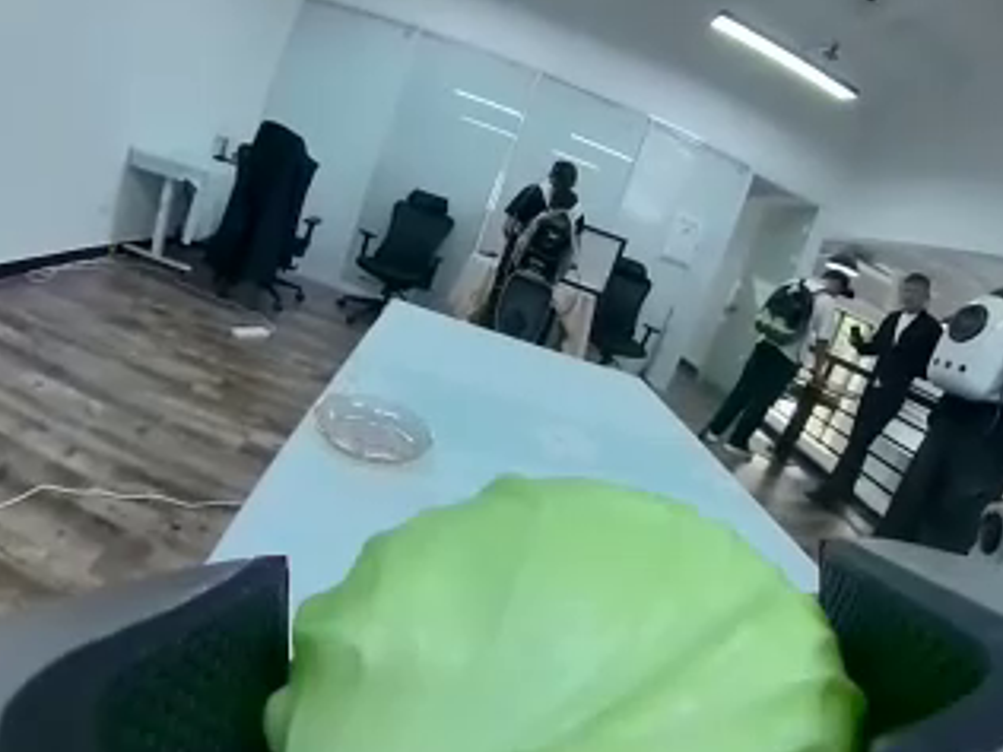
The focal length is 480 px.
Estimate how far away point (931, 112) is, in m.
3.378
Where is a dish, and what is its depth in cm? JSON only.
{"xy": [379, 433], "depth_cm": 59.9}
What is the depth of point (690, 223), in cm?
442.8
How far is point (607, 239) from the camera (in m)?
3.353
